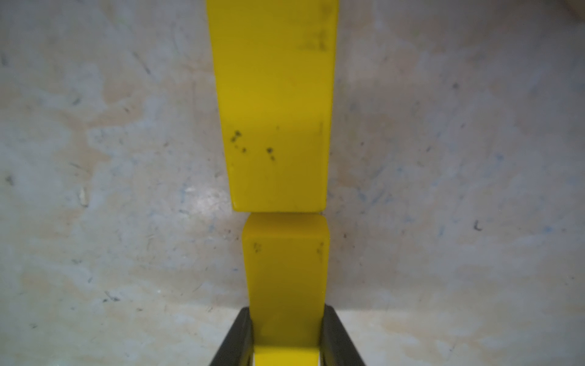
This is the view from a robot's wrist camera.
Is point 151,134 at a shallower depth than point 131,343? (Y/N)
Y.

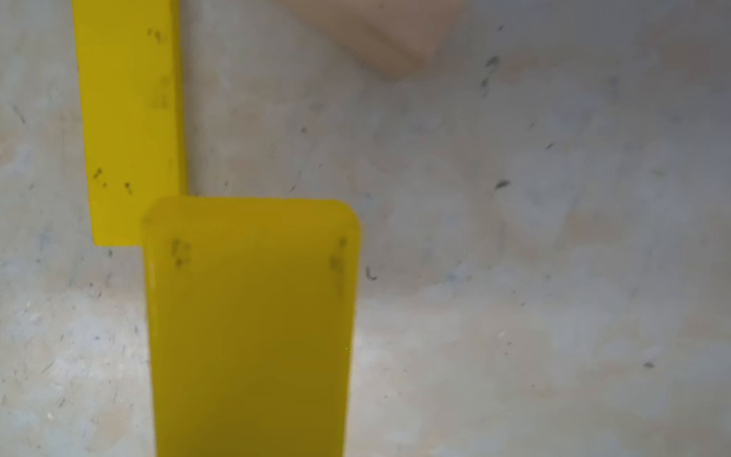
Is point 231,372 at a shallower depth than point 200,94? (Y/N)
Y.

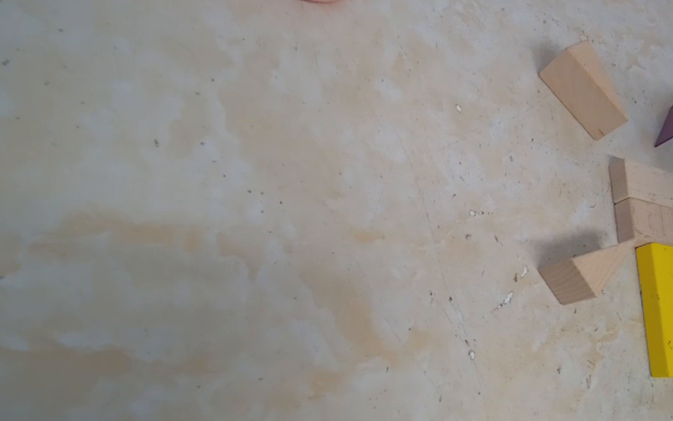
Is point 201,191 at a shallower depth than point 419,197? (Y/N)
Y.

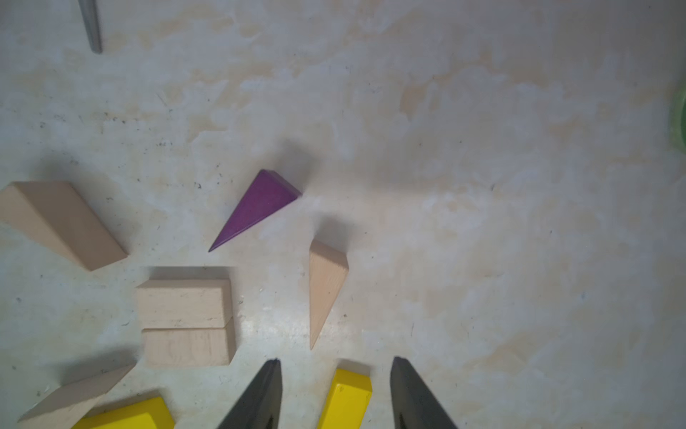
Is point 294,196 at a shallower depth than point 558,382? (Y/N)
Y.

